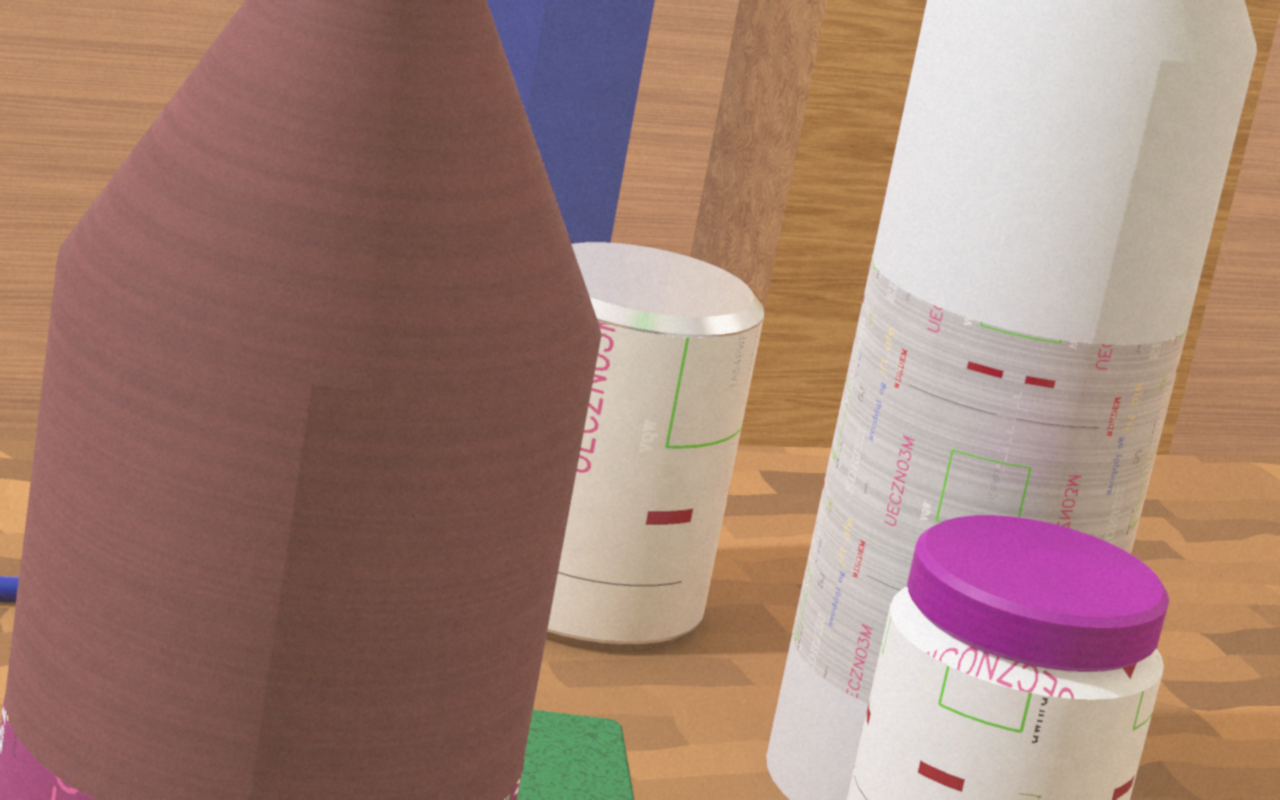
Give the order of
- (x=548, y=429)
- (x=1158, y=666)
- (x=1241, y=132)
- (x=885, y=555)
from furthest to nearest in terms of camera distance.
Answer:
(x=1241, y=132)
(x=885, y=555)
(x=1158, y=666)
(x=548, y=429)

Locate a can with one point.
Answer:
[654, 446]

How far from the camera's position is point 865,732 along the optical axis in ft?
2.605

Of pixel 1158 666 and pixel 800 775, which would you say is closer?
pixel 1158 666

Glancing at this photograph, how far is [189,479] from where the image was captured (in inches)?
18.29

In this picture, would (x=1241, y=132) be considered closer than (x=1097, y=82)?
No

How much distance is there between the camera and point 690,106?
13.577ft

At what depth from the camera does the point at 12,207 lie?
3.229m

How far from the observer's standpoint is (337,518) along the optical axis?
0.465 meters

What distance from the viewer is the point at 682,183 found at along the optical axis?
12.383 feet

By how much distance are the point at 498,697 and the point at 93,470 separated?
2.94 inches

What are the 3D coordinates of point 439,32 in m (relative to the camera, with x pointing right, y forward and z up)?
(-0.030, 0.468, 0.056)

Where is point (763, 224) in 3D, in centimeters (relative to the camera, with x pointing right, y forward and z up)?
(9.7, 242.0, 13.7)

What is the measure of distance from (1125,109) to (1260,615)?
337mm

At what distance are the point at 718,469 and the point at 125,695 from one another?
47.7cm

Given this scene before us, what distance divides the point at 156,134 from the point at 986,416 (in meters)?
0.378

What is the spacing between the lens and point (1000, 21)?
790 mm

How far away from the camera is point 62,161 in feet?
11.187
